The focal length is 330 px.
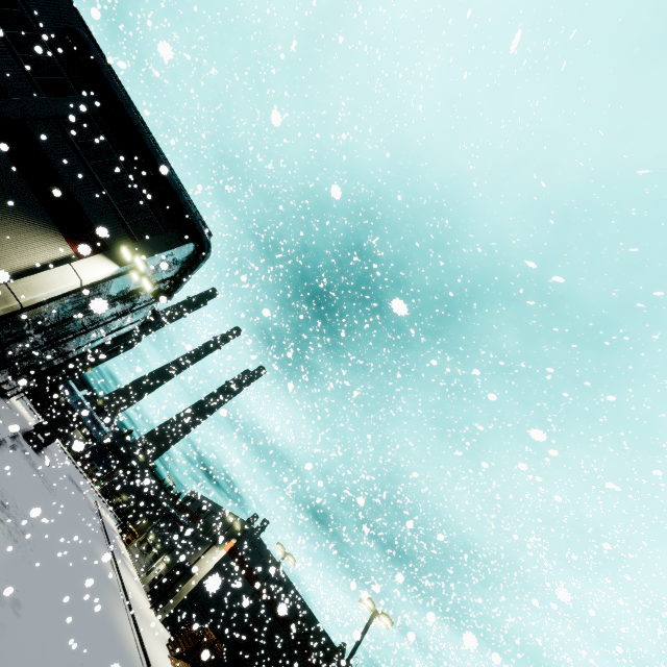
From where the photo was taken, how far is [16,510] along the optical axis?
1761cm

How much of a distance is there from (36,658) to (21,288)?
540 inches

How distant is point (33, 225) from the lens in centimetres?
1574

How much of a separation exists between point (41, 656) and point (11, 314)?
12.2 m

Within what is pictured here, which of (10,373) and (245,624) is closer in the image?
(10,373)

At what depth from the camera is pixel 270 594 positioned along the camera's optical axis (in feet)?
124

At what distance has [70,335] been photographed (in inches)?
1026

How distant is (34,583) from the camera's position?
13.6 meters

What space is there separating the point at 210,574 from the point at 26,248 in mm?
34327

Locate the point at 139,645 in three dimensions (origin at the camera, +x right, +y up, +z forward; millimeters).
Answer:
(-11939, -19172, 20484)

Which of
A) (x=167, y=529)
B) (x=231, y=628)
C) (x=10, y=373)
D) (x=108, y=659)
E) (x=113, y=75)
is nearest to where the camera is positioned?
(x=108, y=659)

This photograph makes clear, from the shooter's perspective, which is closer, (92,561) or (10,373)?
(92,561)

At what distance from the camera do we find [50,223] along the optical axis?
16141 millimetres

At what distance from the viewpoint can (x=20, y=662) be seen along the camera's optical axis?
9273 millimetres

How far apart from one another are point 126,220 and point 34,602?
17315mm

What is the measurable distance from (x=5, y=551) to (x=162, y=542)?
38.6 metres

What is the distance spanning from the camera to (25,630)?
10617 millimetres

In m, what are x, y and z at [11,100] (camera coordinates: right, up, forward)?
(-15.36, 11.13, 15.94)

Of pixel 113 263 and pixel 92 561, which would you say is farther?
pixel 92 561

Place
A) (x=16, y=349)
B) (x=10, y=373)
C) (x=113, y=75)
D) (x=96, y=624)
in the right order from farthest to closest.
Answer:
(x=10, y=373) → (x=16, y=349) → (x=113, y=75) → (x=96, y=624)

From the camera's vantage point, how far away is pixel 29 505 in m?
20.3

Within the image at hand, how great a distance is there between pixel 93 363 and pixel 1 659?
42.8 metres

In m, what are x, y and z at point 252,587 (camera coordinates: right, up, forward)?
(-8.90, -27.96, 36.75)
